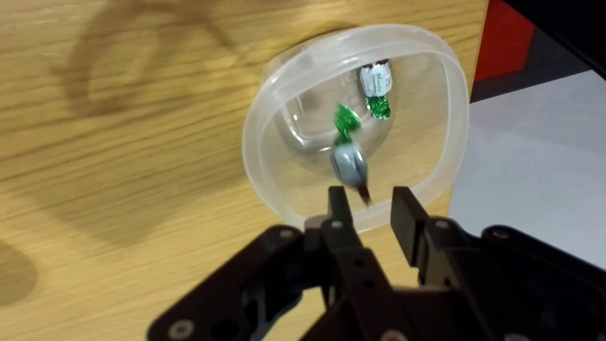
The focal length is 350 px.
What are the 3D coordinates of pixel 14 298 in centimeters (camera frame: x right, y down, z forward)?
(-23.7, 10.4, 28.4)

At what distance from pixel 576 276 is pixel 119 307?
1.151 ft

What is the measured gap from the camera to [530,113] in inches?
43.24

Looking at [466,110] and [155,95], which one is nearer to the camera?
[466,110]

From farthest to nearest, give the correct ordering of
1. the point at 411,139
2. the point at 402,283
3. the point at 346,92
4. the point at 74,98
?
the point at 402,283
the point at 411,139
the point at 346,92
the point at 74,98

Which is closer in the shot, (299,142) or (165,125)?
(165,125)

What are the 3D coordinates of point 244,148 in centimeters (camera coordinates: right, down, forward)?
(-3.0, -1.1, 17.1)

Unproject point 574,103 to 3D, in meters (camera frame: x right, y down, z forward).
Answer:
(0.831, -0.212, 1.075)

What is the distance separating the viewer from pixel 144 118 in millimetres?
217

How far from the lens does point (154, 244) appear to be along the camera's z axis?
0.937 feet

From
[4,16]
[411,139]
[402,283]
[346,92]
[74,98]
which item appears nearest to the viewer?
[4,16]

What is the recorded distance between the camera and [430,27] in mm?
227

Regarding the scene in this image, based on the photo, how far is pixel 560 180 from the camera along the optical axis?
95.1 cm

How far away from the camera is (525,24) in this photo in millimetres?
1119

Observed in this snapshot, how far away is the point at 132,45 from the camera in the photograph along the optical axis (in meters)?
0.19

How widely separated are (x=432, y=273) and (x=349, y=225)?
0.108ft

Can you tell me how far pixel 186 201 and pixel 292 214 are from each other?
102 millimetres

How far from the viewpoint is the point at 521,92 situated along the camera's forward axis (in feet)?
3.78

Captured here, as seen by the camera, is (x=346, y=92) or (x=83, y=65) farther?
(x=346, y=92)

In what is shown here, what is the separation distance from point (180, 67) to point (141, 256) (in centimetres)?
17.1

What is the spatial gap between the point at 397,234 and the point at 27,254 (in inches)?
10.66

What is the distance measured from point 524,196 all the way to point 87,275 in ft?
3.36

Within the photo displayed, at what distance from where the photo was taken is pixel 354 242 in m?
0.11
